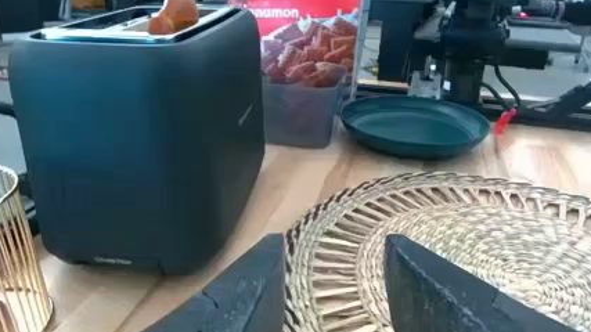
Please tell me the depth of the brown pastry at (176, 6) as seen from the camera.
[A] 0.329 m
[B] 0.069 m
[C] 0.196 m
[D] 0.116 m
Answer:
A
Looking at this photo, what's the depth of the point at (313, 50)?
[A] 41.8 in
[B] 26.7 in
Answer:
B
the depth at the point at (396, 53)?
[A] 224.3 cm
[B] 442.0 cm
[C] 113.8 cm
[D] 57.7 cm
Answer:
C
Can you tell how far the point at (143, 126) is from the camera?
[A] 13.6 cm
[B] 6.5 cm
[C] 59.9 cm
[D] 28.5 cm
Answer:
D
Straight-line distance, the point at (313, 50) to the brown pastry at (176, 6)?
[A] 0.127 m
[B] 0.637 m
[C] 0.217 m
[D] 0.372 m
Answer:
D
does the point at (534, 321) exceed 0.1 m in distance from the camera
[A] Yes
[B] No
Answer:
B
